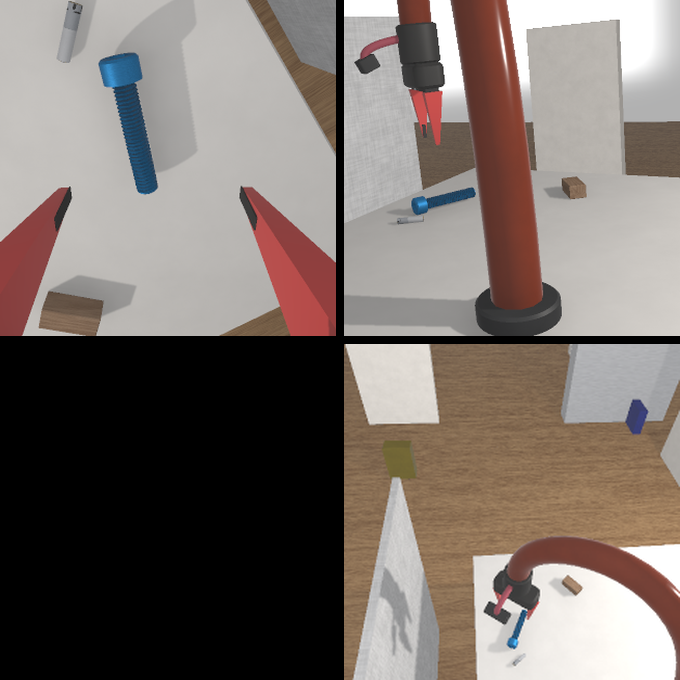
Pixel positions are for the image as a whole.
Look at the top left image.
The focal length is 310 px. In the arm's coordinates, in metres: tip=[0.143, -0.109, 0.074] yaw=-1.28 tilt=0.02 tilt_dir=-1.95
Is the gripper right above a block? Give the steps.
Block: at (70, 314)
Spot straight below the gripper: (153, 113)
Offset right in the image ~ -0.089 m
Offset up in the image ~ -0.219 m
Image right, in the arm's axes = (cos(yaw), sin(yaw)) = (cos(-1.28), sin(-1.28)) = (0.287, -0.958)
Image up, in the arm's axes = (-sin(yaw), cos(yaw)) = (0.958, 0.287)
Move = offset right * image right + offset up * image up = -0.089 * (0.287, -0.958) + (-0.219) * (0.958, 0.287) = (-0.235, 0.022) m
Target = tip + move = (0.143, -0.109) + (-0.235, 0.022) = (-0.092, -0.087) m
Distance to move = sqrt((-0.235)**2 + 0.022**2) = 0.236 m
Lined up (within 0.02 m)? 0.236 >= 0.02, so no
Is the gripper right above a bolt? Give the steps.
Bolt: at (131, 115)
Spot straight below the gripper: (153, 113)
Offset right in the image ~ -0.017 m
Offset up in the image ~ 0.006 m
Image right, in the arm's axes = (cos(yaw), sin(yaw)) = (cos(-1.28), sin(-1.28)) = (0.287, -0.958)
Image up, in the arm's axes = (-sin(yaw), cos(yaw)) = (0.958, 0.287)
Move = offset right * image right + offset up * image up = -0.017 * (0.287, -0.958) + 0.006 * (0.958, 0.287) = (0.001, 0.018) m
Target = tip + move = (0.143, -0.109) + (0.001, 0.018) = (0.144, -0.091) m
Distance to move = sqrt(0.001**2 + 0.018**2) = 0.018 m
Lined up (within 0.02 m)? 0.018 < 0.02, so yes
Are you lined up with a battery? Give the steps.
Battery: at (69, 31)
Spot straight below the gripper: (153, 113)
Offset right in the image ~ -0.062 m
Offset up in the image ~ 0.068 m
Image right, in the arm's axes = (cos(yaw), sin(yaw)) = (cos(-1.28), sin(-1.28)) = (0.287, -0.958)
Image up, in the arm's axes = (-sin(yaw), cos(yaw)) = (0.958, 0.287)
Move = offset right * image right + offset up * image up = -0.062 * (0.287, -0.958) + 0.068 * (0.958, 0.287) = (0.047, 0.079) m
Target = tip + move = (0.143, -0.109) + (0.047, 0.079) = (0.190, -0.030) m
Distance to move = sqrt(0.047**2 + 0.079**2) = 0.092 m
Lined up (within 0.02 m)? 0.092 >= 0.02, so no
